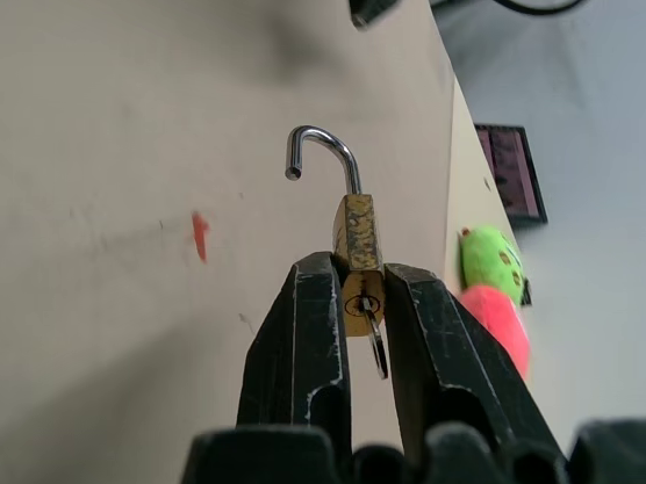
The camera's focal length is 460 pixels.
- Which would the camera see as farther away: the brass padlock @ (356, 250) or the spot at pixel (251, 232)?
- the spot at pixel (251, 232)
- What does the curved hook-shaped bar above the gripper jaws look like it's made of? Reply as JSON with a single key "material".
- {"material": "metal"}
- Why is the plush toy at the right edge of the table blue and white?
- It isn't blue and white; the plush toy is bright green and pinkish red.
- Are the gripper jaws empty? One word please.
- No
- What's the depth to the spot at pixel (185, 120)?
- about 0.166 meters
